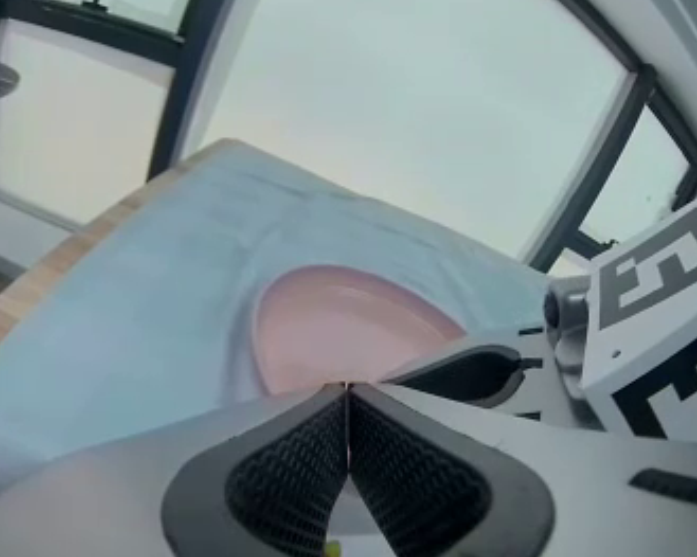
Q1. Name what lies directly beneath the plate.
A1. A cloth

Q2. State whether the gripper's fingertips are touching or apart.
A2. The gripper's fingertips are touching.

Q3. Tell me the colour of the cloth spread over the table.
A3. The cloth is light blue.

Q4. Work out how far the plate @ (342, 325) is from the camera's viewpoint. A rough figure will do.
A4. Approx. 33 cm

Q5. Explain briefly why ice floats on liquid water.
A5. Ice floats because it is less dense than liquid water.

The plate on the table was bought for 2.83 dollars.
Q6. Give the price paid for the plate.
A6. 2.83 dollars

